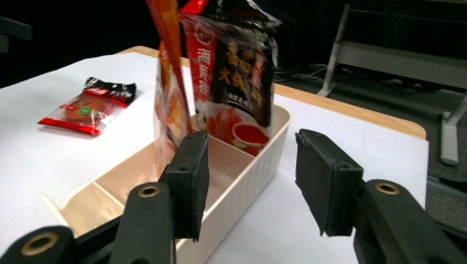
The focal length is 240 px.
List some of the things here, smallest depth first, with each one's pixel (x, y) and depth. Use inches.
1. black red food packet: [231, 47]; 9.7 in
2. beige plastic storage box: [282, 128]; 11.5 in
3. black red food packet: [99, 102]; 17.2 in

